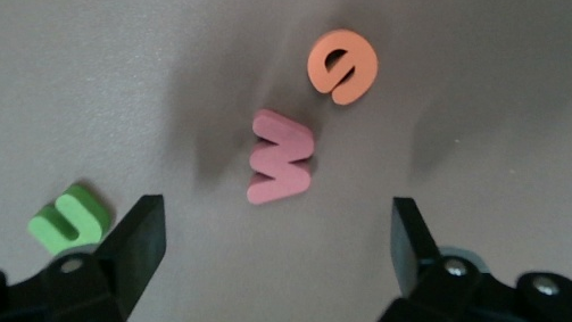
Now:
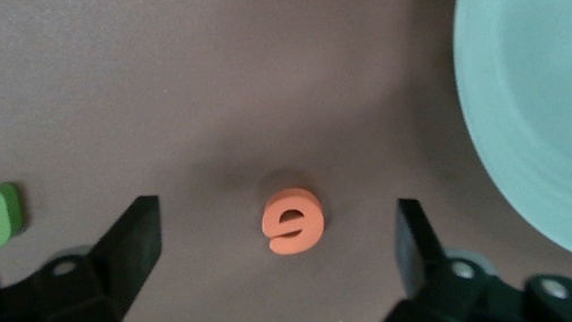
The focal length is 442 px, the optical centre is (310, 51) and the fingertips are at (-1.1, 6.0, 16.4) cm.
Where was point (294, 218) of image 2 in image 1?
[339, 58]
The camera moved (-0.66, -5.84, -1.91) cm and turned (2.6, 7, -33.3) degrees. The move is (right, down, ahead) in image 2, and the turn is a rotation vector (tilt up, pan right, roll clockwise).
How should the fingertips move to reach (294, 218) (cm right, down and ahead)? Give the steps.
In image 1: (339, 58)
Lens distortion: small
Without the rotation = (339, 58) rotated by (-2.6, -7, 33.3) degrees = (274, 77)
Shift in y = 77 - 218 = -141 px
Pixels from centre = 77 - 51 = 26 px
Depth = (focal length * move down - pixels from centre * move ahead) / shift = (442 * (-5.84) - 26 * (-1.91)) / (-141) = (-2581.28 - (-49.66)) / (-141) = -2531.62 / (-141) = 18.0 cm
Right of the camera = (x - centre x) * depth / focal length = (294 - 310) * 18.0 / 442 = -0.7 cm
Down from the camera = (y - centre y) * depth / focal length = (218 - 51) * 18.0 / 442 = 6.8 cm
From the fingertips = (right, down, depth) - fingertips = (-0.7, 6.8, 18.0) - (-1.1, 6.0, 16.4) = (0.4, 0.8, 1.6) cm
Is that point where the fingertips would close? maybe
